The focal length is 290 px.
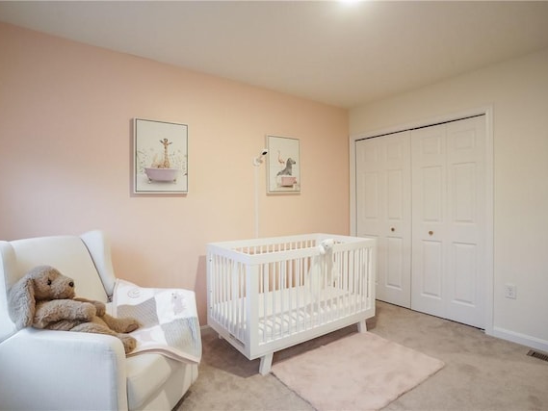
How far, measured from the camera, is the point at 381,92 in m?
3.11

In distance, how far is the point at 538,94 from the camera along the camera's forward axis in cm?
228

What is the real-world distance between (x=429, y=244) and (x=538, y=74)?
1621 mm

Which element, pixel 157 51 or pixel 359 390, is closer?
pixel 359 390

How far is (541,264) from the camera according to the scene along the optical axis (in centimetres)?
228

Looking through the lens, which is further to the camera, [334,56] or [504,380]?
[334,56]

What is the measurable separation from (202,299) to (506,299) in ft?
8.33

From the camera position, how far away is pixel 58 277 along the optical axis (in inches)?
53.5

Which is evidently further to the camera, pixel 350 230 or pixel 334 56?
pixel 350 230

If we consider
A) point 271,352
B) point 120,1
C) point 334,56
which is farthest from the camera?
point 334,56

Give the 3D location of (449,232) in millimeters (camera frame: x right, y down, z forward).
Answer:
(1672, 258, 2835)

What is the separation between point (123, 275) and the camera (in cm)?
217

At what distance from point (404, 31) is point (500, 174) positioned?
1.44 m

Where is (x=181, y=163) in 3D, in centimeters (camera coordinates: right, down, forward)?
(-77, -35, 240)

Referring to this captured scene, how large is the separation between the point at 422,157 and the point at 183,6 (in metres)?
2.52

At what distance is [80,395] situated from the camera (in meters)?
1.14

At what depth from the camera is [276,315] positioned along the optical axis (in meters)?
2.06

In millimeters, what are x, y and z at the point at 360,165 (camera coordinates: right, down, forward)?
(1055, -493, 3591)

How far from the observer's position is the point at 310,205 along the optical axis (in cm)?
331

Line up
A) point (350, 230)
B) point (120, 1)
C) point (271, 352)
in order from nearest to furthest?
point (120, 1) < point (271, 352) < point (350, 230)

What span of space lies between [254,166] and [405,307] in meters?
2.21

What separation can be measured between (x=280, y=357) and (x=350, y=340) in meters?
0.63

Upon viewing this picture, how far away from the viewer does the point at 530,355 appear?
7.16 ft
